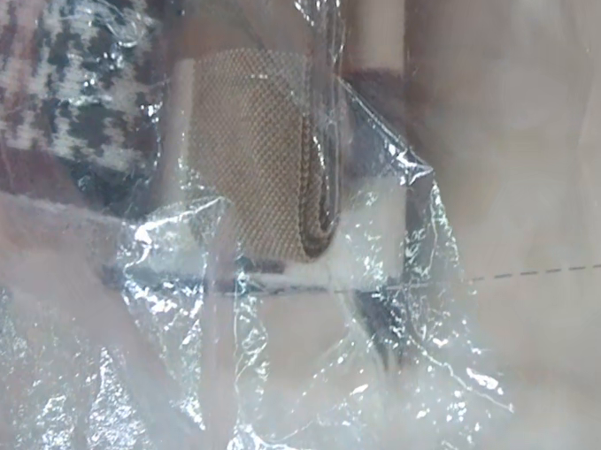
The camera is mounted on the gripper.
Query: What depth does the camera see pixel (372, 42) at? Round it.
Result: 9 inches
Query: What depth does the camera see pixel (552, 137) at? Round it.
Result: 10 inches
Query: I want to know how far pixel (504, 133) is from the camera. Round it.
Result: 10 inches
